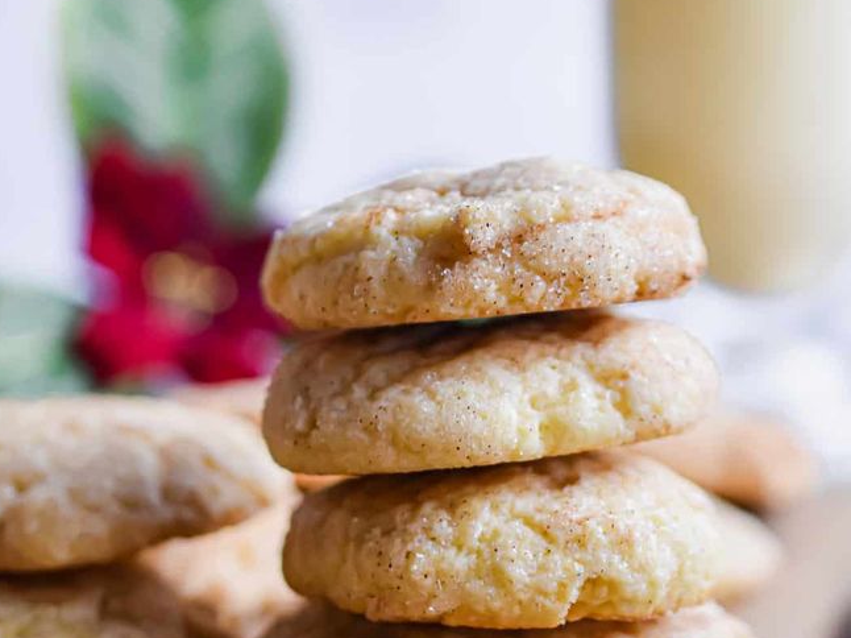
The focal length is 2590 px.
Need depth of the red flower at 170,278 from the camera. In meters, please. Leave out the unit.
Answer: 0.524
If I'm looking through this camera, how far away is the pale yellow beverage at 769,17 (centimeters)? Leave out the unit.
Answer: 51.4
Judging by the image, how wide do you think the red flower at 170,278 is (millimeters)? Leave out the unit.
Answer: 52
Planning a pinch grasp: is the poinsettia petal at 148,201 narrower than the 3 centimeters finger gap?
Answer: Yes
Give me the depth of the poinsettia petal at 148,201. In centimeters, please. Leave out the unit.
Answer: 51.6
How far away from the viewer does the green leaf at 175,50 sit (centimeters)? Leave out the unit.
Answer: 56.8
